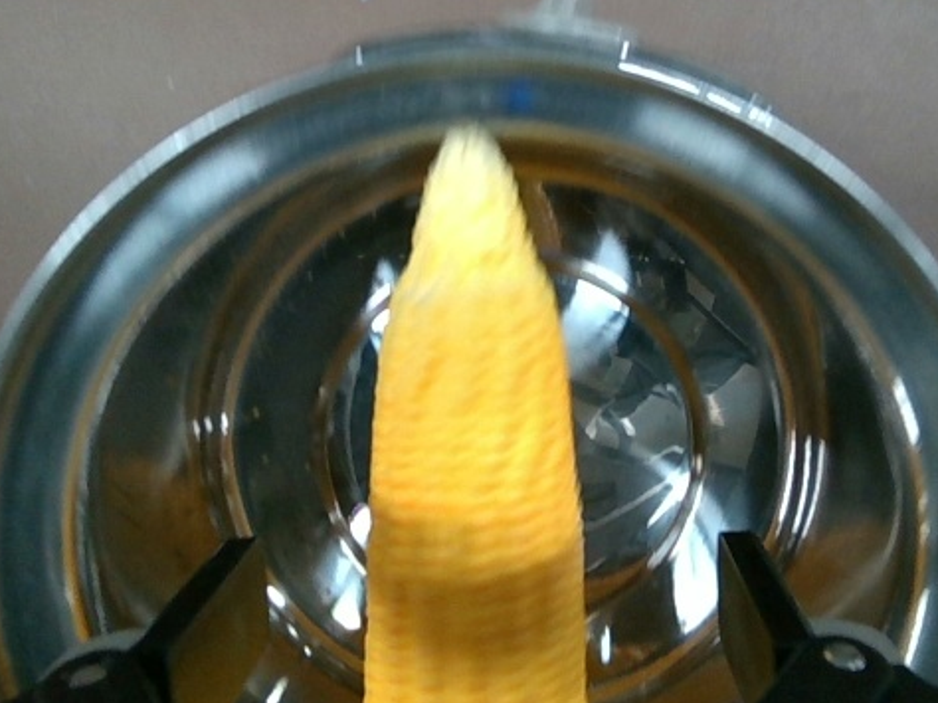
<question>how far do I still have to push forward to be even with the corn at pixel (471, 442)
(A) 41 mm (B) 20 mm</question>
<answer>B</answer>
